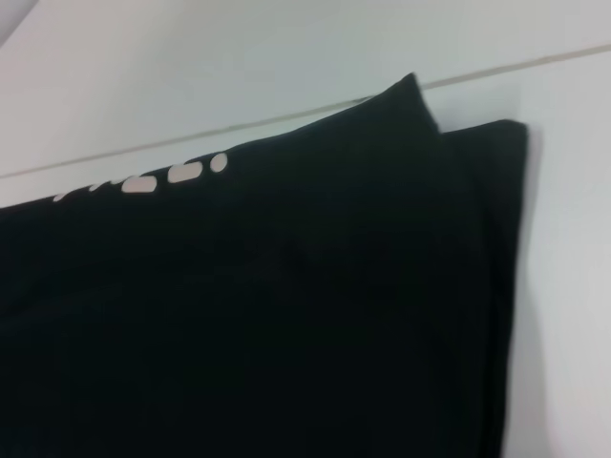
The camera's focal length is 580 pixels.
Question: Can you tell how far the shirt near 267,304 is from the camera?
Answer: 31.8 centimetres.

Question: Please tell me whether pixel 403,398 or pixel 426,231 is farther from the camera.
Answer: Pixel 426,231.

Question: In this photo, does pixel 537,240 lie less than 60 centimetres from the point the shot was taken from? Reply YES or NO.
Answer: YES.

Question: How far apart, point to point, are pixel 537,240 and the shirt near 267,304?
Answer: 14.2 centimetres.

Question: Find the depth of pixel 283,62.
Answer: 48.5 centimetres.

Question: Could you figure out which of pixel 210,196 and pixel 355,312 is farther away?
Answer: Pixel 210,196.

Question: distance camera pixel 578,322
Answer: 24.0 centimetres.

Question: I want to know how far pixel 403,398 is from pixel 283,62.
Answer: 32.4 centimetres.

